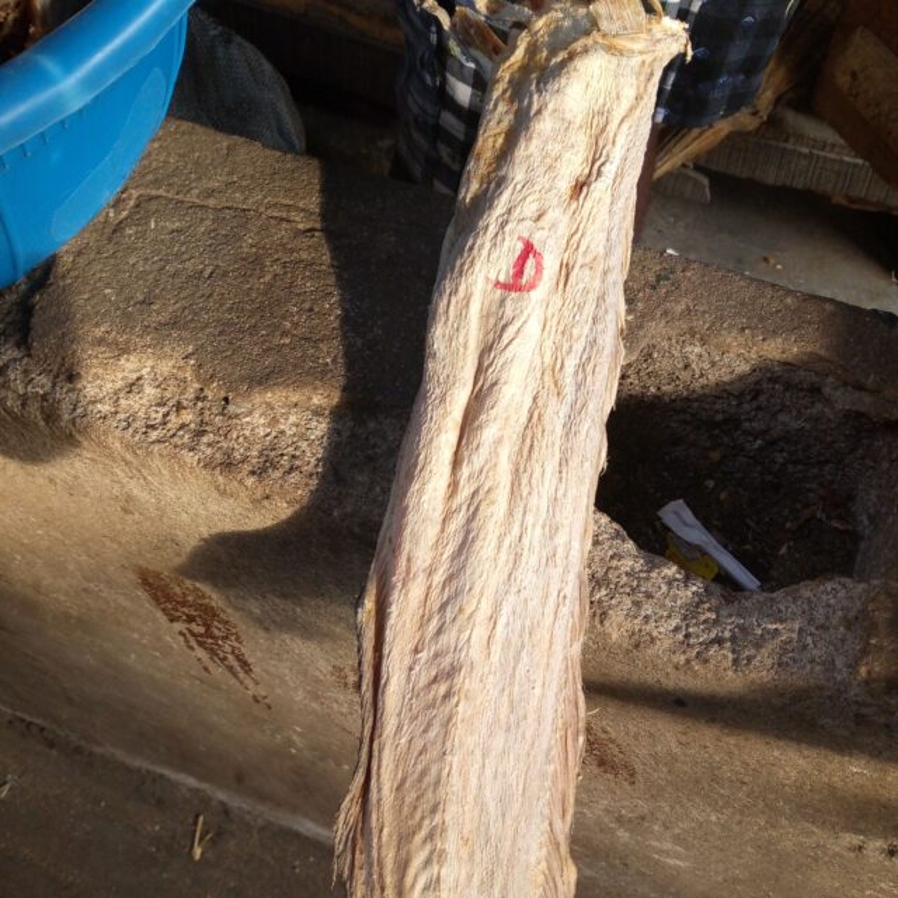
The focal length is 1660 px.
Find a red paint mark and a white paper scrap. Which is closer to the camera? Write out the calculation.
Red paint mark: pixel (521, 270), depth: about 103.7 cm
White paper scrap: pixel (706, 542), depth: about 127.2 cm
Depths: 103.7 < 127.2
Answer: red paint mark
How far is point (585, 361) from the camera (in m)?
1.055
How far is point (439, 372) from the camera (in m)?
1.042
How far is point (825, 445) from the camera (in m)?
1.250
